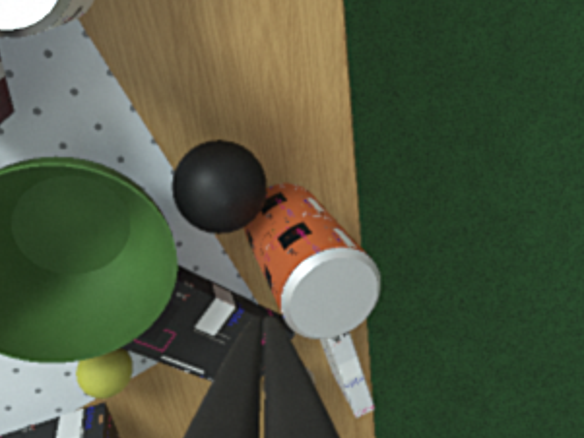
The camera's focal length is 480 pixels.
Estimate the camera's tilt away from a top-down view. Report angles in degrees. 30
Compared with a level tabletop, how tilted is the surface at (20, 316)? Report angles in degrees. 67
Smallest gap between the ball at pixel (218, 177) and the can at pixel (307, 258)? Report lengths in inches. 0.2
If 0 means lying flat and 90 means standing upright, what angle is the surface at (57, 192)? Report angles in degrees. 0
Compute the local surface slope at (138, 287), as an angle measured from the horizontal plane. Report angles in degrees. 64
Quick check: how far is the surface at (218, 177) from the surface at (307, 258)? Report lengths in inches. 3.1
